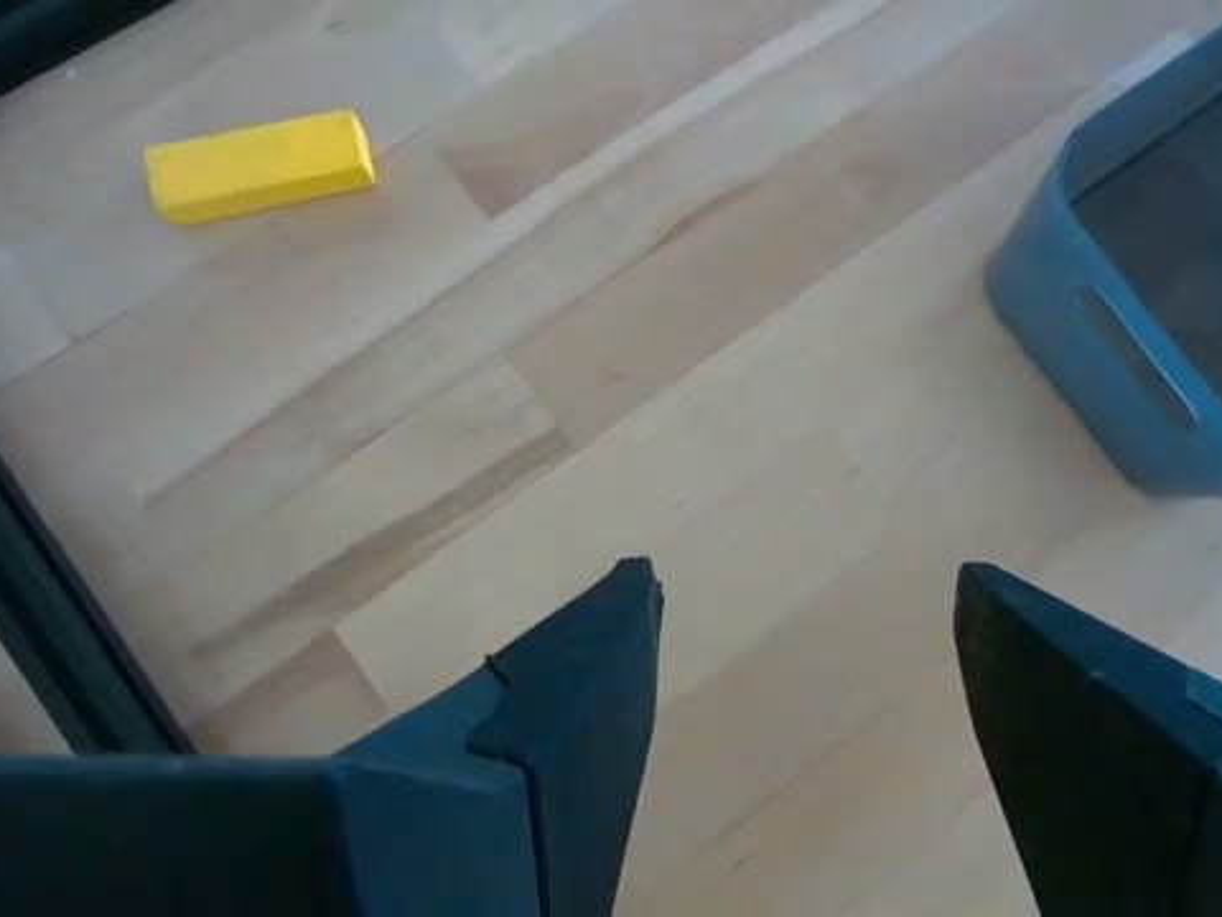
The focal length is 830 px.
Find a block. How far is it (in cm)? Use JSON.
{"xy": [235, 174], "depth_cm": 29.6}
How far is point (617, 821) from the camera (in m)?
0.085
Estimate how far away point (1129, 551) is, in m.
0.325
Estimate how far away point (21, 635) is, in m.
0.256
